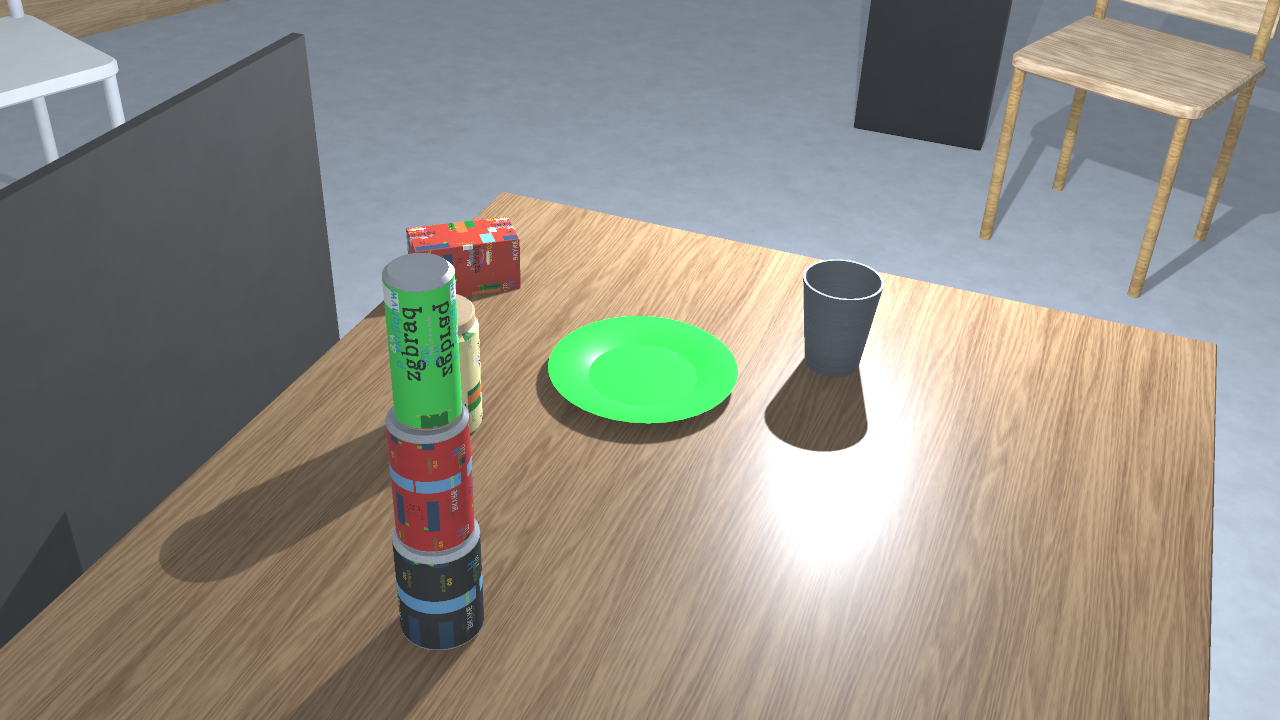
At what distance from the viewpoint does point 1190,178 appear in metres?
3.42

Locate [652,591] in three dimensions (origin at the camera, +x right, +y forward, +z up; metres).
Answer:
(0.012, 1.183, -0.215)

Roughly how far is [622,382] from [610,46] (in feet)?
9.32

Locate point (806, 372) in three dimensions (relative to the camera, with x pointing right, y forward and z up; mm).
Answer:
(195, 1492, -15)

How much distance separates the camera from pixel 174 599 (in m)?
1.15

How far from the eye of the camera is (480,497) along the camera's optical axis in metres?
1.29

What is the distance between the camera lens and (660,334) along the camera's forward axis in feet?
5.02

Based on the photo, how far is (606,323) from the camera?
1.54 metres

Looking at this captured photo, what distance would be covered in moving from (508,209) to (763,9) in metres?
2.90

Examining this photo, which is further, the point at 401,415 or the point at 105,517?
the point at 105,517

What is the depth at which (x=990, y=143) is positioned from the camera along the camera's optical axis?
3.57m

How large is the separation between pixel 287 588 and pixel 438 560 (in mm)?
201

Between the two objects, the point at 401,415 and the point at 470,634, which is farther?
the point at 470,634

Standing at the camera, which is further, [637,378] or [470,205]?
[470,205]

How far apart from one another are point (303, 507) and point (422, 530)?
27.5 centimetres

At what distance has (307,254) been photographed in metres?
2.00

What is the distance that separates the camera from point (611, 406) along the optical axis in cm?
140.5
